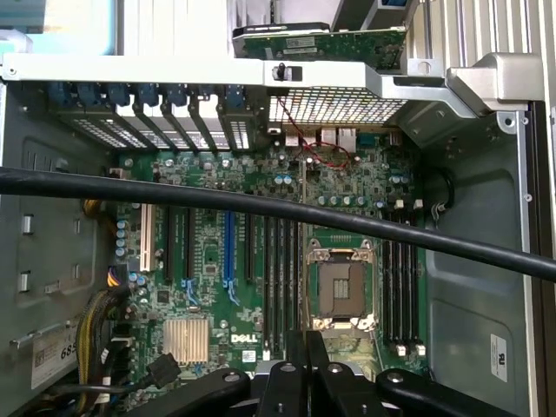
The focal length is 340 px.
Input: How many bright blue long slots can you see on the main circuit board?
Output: One
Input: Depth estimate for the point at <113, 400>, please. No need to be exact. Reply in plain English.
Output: It's 31 centimeters away.
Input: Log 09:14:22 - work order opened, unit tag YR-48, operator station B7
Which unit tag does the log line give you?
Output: The log line gives the unit tag as YR-48.
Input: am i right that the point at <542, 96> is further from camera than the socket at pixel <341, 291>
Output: No.
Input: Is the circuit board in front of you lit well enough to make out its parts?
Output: Yes, well enough
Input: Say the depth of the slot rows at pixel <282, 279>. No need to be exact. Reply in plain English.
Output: Maybe 35 centimeters.
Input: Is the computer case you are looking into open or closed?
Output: Open
